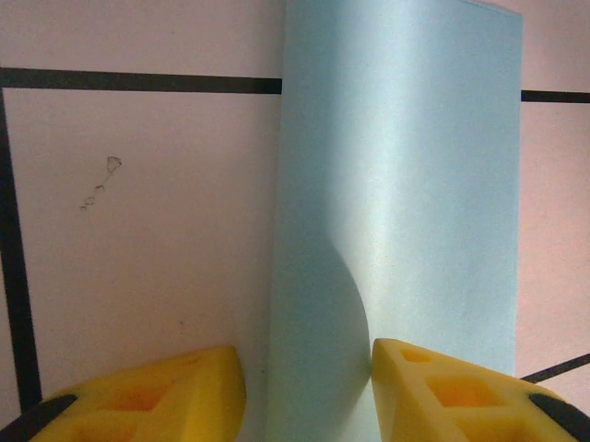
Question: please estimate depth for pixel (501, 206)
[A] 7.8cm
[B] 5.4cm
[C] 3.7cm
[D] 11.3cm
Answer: D

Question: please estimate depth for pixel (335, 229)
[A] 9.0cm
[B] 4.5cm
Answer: A

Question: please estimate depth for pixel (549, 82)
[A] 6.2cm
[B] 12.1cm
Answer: B

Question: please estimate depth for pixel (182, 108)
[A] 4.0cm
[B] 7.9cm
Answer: B

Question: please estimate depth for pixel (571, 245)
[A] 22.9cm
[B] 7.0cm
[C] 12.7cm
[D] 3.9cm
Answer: C

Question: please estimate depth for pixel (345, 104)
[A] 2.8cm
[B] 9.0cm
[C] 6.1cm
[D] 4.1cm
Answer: B

